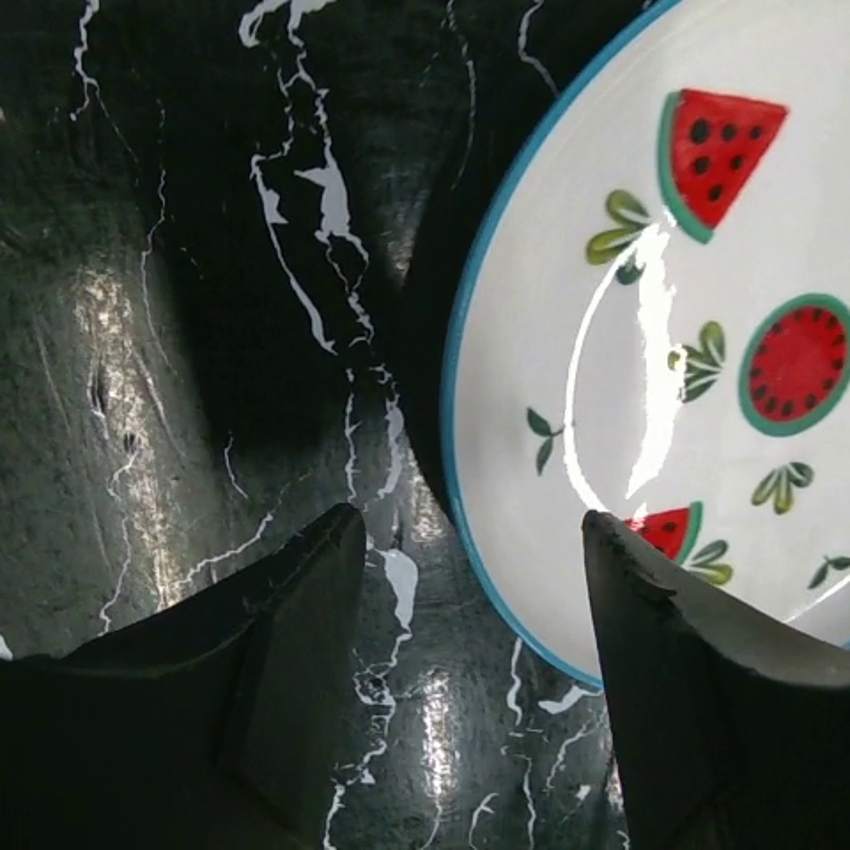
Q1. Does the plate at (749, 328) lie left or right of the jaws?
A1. right

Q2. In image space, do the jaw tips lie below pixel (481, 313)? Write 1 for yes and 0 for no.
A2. 1

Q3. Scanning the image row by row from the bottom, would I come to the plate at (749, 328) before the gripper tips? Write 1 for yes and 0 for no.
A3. 0

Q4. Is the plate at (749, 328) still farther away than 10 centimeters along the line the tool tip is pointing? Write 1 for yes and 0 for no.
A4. 0

